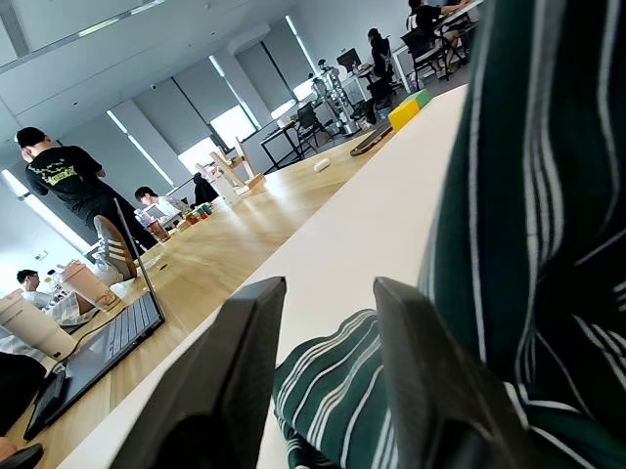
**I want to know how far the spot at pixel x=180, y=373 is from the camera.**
Its depth is about 6.1cm.

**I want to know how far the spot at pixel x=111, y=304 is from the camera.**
Its depth is about 83.2cm.

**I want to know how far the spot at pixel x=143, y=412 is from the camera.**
Its depth is about 5.7cm.

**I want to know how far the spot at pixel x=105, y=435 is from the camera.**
Its depth is about 31.8cm.

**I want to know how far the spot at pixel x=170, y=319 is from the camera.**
Its depth is about 50.5cm.

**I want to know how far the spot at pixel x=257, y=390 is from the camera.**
Its depth is about 7.1cm.

